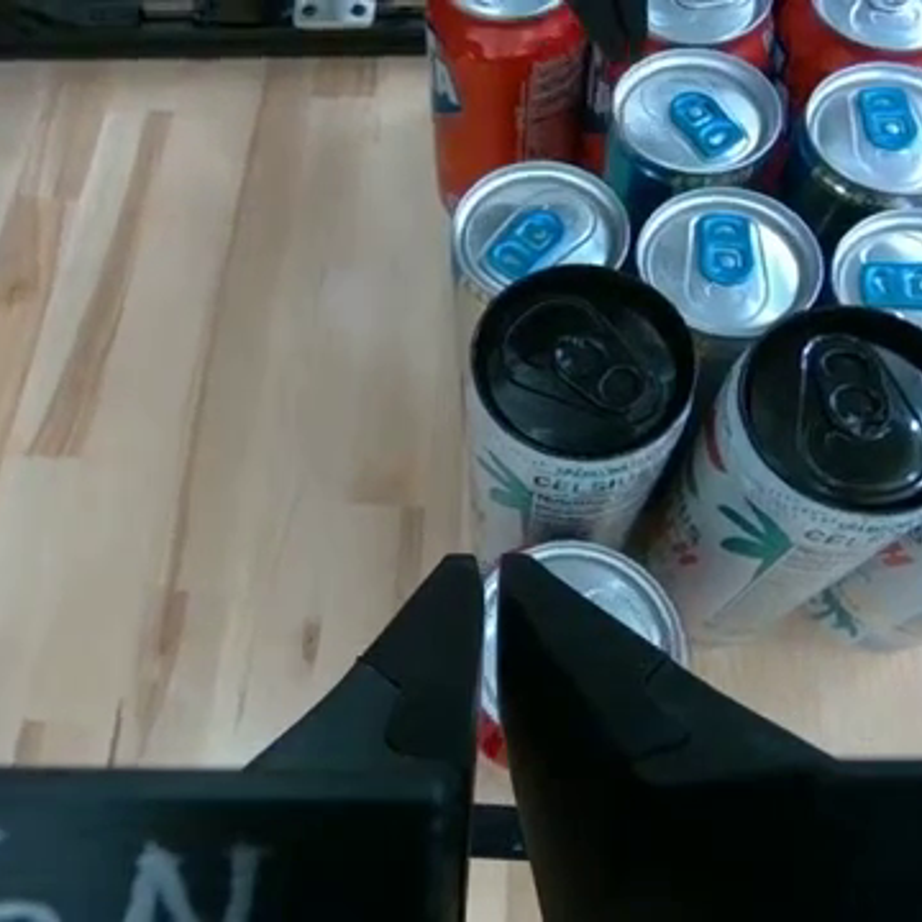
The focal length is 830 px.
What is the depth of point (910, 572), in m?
0.246
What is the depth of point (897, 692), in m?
0.316
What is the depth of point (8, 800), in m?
0.035
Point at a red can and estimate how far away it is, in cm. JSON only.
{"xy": [508, 42], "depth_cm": 30.1}
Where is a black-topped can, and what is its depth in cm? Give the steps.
Position in the image: (582, 375)
Edges: (467, 416), (685, 416)
Size in pixels = 685 - 467 = 218 px
Physical size ≈ 5.3 cm
Distance from the camera = focal length × physical size / size in pixels = 830 × 5.3 / 218 = 20.2 cm
